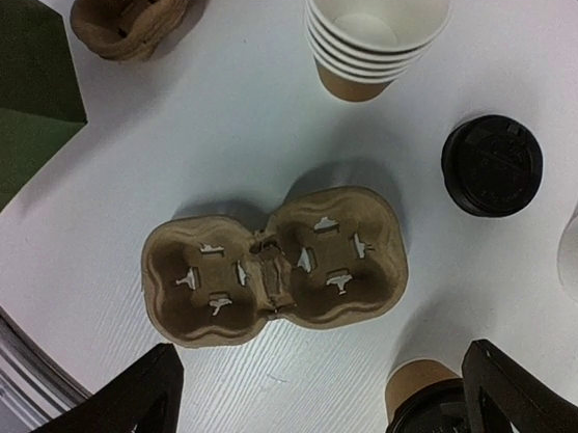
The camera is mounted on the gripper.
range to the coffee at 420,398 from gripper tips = 165 mm
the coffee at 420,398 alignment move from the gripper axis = 68 mm to the right and 137 mm down
